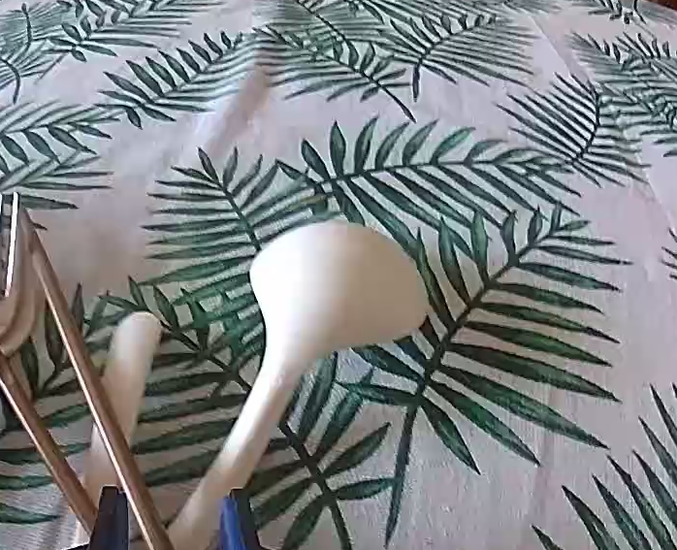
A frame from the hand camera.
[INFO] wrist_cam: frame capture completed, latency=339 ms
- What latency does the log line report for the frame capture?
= 339 ms
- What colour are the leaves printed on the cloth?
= The printed leaves are green.
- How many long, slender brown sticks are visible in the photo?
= Two long, slender brown sticks are visible.
- Report the depth value at the spot at (626, 354). (Unit: centimeters)
= 18.6
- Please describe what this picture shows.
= The picture shows a pale ladle-like utensil, another pale handle and some slender brown sticks on a cloth printed with leaves, with the tips of a gripper at the bottom edge.
